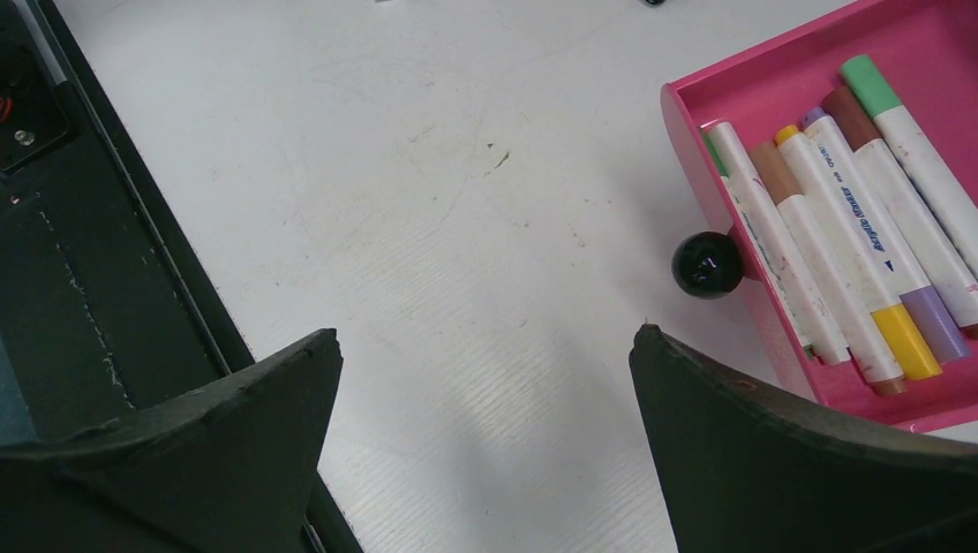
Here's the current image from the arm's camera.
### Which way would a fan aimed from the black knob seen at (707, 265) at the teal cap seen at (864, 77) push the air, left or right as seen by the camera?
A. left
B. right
B

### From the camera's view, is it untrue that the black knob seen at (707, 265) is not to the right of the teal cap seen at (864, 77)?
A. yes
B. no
B

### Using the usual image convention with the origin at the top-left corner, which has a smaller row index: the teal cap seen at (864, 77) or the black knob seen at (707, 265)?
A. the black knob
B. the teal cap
B

